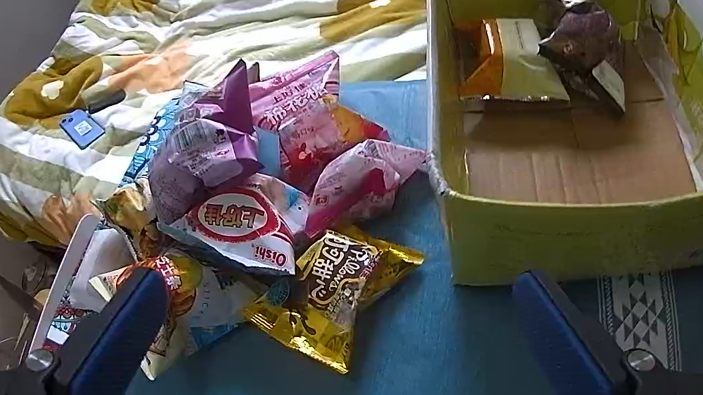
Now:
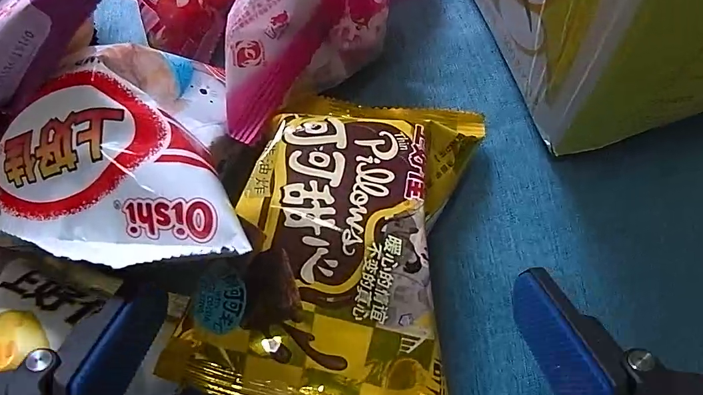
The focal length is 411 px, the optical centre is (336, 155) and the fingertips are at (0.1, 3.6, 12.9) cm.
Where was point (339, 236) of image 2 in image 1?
[329, 283]
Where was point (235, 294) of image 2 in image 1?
[284, 293]
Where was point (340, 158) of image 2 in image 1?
[342, 254]
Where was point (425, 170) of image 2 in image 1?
[375, 270]
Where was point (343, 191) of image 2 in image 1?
[337, 267]
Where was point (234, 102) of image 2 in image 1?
[309, 219]
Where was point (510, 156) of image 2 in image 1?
[434, 277]
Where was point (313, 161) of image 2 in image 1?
[331, 252]
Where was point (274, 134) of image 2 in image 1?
[322, 237]
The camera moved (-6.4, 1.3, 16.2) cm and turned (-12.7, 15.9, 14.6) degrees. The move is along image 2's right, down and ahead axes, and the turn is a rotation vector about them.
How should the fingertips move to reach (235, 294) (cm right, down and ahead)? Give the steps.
In image 1: (284, 293)
Lens distortion: too large to triangulate
Depth ~ 11.1 cm
Right of the camera ~ -2.9 cm
Down from the camera ~ 4.0 cm
From the fingertips = (right, down, depth) - fingertips = (-2.9, 4.0, 11.1) - (0.1, 3.6, 12.9) = (-3.0, 0.4, -1.8) cm
If I closed now, would that point be between the fingertips? maybe
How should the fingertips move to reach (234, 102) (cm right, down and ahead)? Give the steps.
In image 1: (309, 219)
Lens distortion: small
With the camera's turn undone = (309, 219) rotated by (12.7, -15.9, -14.6) degrees = (197, 149)
Parallax in y = 149 - 102 = 47 px
Pixels from centre = 149 - 155 = -6 px
Depth = (focal length * move down - pixels from centre * move ahead) / parallax = (411 * 1.3 - (-6) * 16.2) / 47 = (534.3 - (-97.2)) / 47 = 631.5 / 47 = 13.4 cm
Right of the camera = (x - centre x) * depth / focal length = (234 - 336) * 13.4 / 411 = -3.3 cm
Down from the camera = (y - centre y) * depth / focal length = (102 - 155) * 13.4 / 411 = -1.7 cm
From the fingertips = (right, down, depth) - fingertips = (-3.3, -1.7, 13.4) - (0.1, 3.6, 12.9) = (-3.4, -5.3, 0.5) cm
If I closed now, would that point be between the fingertips? no
